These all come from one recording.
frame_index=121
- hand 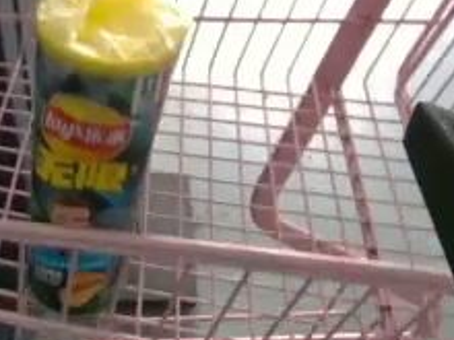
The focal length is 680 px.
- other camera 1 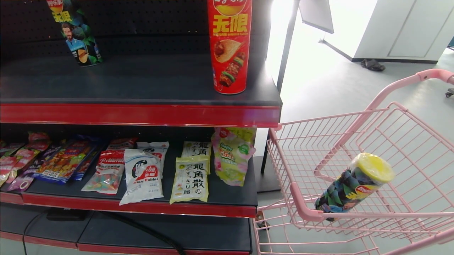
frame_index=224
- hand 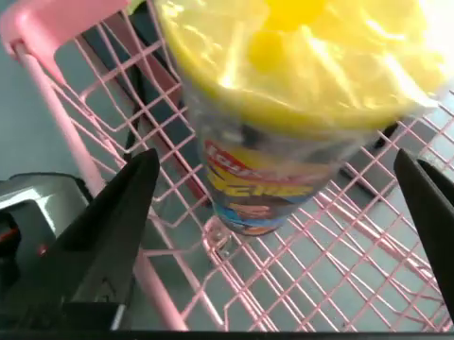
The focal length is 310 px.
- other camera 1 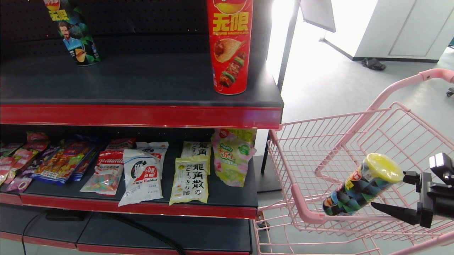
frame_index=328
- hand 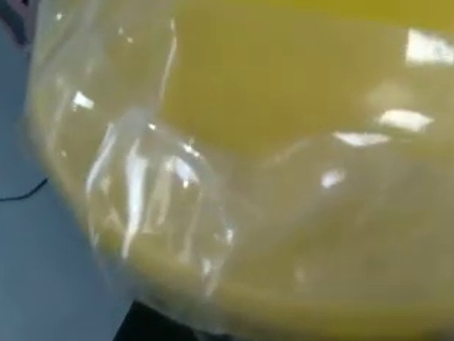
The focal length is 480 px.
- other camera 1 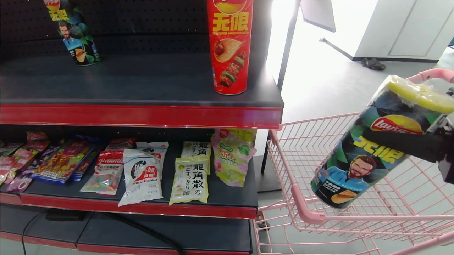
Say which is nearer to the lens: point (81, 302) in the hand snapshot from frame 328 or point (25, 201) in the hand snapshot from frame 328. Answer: point (81, 302) in the hand snapshot from frame 328
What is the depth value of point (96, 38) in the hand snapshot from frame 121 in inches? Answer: 10.7 in
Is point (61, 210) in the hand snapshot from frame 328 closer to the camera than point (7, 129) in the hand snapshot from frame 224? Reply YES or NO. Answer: NO
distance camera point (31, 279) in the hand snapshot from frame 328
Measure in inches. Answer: 50.0 in
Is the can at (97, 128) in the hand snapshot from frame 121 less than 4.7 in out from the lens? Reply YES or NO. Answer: NO
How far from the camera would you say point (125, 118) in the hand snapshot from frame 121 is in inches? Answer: 11.6 in
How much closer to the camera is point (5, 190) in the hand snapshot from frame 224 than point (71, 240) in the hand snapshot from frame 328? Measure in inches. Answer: 23.4 in
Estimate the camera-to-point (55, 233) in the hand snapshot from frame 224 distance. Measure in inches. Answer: 26.6 in
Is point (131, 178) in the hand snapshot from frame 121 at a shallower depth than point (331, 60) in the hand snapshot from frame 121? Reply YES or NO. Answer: YES
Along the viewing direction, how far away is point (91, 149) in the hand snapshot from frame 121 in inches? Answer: 11.9 in
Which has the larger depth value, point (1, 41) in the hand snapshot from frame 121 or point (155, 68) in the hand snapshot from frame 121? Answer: point (1, 41) in the hand snapshot from frame 121
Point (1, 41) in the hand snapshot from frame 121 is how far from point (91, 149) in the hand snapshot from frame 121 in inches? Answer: 11.9 in
